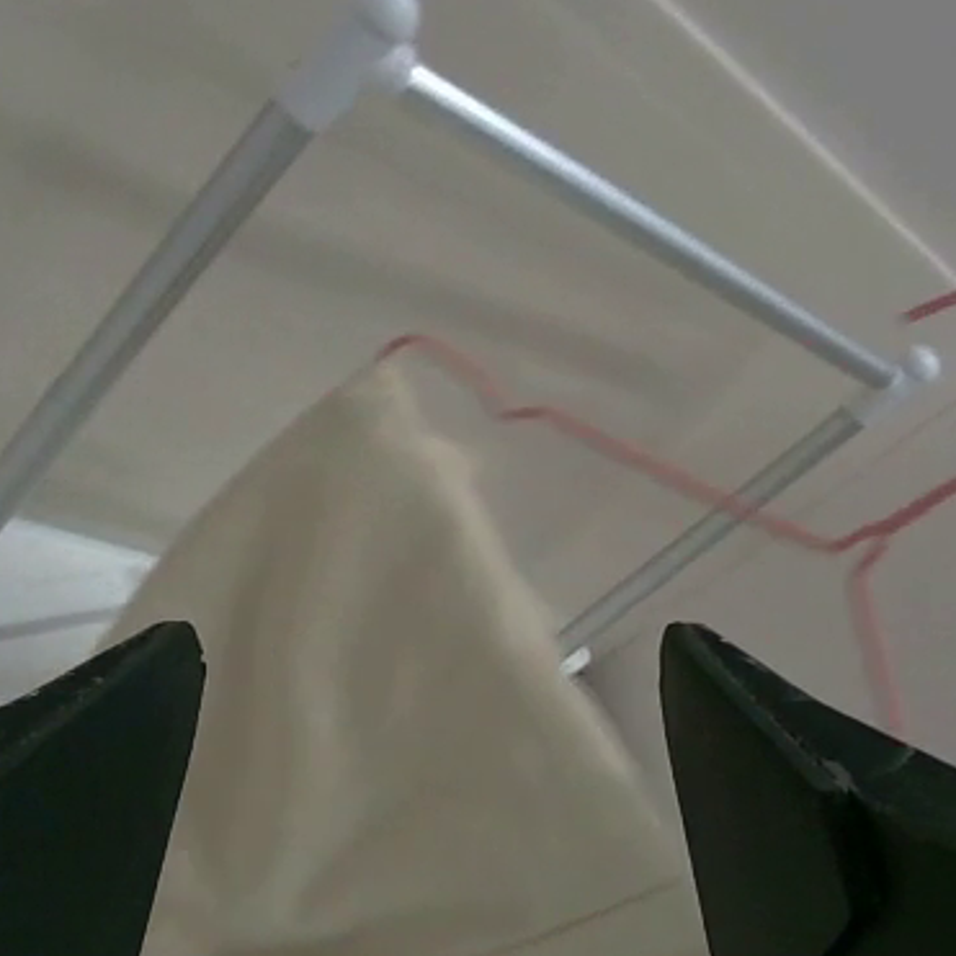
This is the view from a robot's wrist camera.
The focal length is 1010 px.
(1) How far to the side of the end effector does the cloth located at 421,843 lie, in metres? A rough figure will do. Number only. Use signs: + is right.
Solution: -0.02
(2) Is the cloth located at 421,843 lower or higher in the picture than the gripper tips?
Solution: lower
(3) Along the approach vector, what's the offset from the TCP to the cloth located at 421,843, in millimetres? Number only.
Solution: 74
